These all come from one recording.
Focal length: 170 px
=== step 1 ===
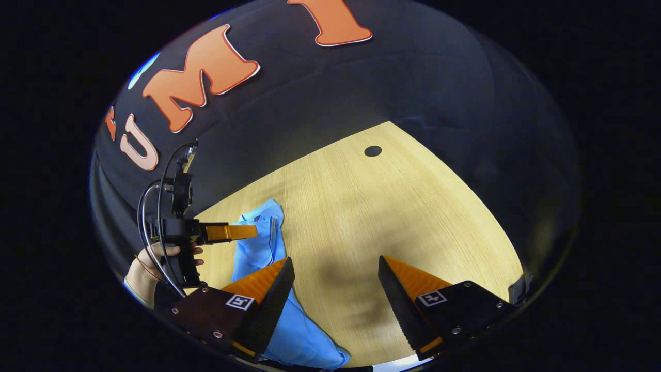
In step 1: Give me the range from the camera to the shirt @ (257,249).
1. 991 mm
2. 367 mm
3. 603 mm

2

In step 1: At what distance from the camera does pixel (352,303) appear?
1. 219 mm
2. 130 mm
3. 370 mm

1

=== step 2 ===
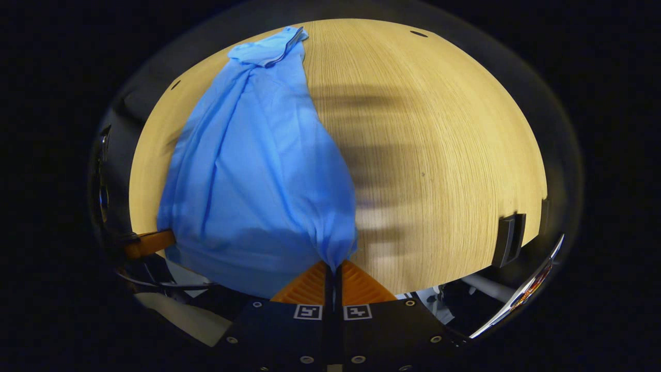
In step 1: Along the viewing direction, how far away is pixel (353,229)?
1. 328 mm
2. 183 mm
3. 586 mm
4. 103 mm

1

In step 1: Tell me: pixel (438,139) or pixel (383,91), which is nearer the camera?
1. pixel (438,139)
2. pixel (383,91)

2

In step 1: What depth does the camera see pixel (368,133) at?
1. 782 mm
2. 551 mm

2

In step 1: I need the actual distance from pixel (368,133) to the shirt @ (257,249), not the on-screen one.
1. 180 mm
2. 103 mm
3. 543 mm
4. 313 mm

3

